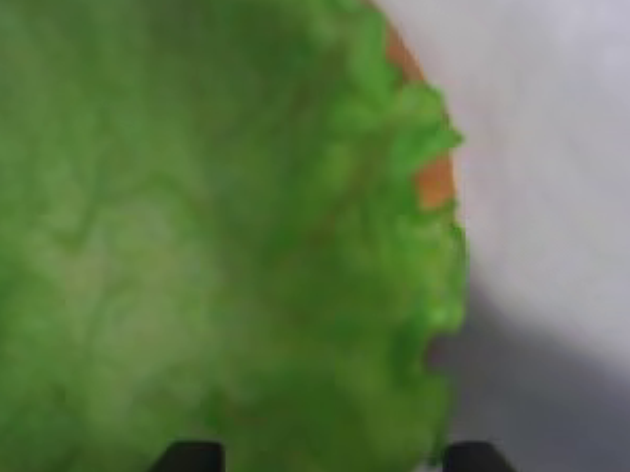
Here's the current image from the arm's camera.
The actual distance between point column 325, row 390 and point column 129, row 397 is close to 33 millimetres.
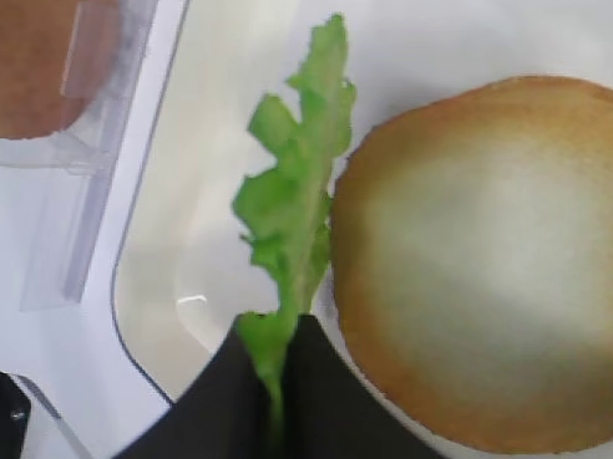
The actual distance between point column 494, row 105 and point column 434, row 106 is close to 16 millimetres.
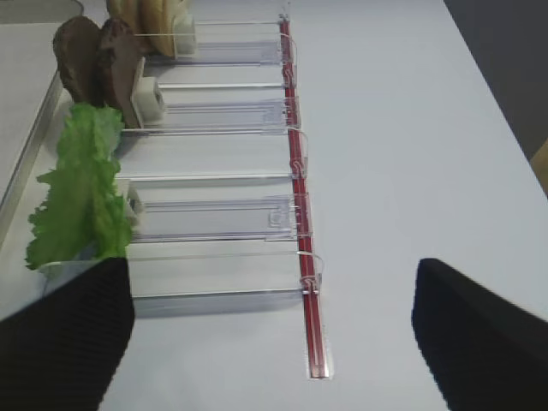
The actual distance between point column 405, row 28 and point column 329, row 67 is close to 118 millimetres.
